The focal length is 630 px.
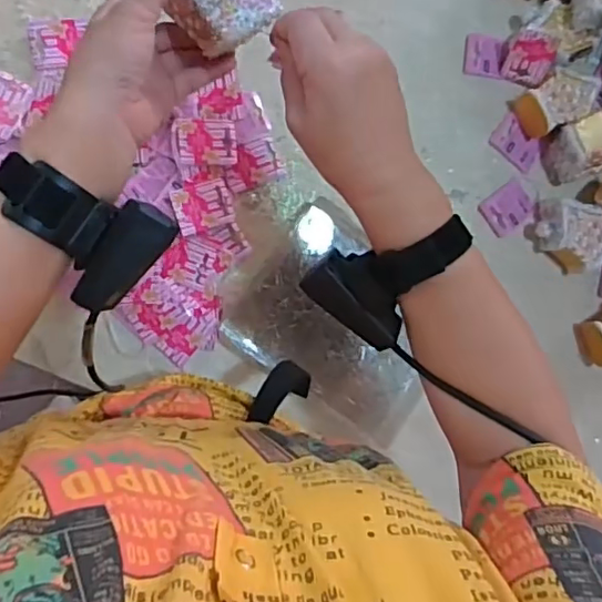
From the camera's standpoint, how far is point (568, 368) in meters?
0.746

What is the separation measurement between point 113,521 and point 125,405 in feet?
0.824

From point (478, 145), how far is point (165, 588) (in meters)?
0.587

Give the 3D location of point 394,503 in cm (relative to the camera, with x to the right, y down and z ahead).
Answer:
(4.7, 10.1, 32.2)

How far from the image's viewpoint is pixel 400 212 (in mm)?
380

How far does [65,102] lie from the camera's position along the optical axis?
0.345m

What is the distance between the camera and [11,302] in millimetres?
347

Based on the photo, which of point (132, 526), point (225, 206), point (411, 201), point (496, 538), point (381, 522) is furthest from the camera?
point (225, 206)

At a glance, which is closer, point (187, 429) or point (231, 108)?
point (187, 429)

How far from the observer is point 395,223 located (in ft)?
1.261

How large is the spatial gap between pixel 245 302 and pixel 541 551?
15.63 inches

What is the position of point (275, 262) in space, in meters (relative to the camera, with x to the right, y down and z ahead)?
(-0.027, -0.042, 0.657)

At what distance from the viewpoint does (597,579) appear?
0.308 m

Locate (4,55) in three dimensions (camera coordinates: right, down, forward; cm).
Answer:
(-29.3, -24.3, 60.8)

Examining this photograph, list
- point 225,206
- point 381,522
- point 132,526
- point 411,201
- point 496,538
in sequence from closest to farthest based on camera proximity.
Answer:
point 132,526 < point 381,522 < point 496,538 < point 411,201 < point 225,206

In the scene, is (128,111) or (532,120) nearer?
(128,111)

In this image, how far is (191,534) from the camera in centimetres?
26.6

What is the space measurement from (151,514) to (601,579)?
0.215 metres

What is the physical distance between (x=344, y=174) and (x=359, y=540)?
20.3cm

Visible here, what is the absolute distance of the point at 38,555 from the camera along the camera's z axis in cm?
23.6

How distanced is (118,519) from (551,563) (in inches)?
8.15

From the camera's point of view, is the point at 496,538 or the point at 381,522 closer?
the point at 381,522

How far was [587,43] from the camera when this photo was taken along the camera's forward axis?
664mm
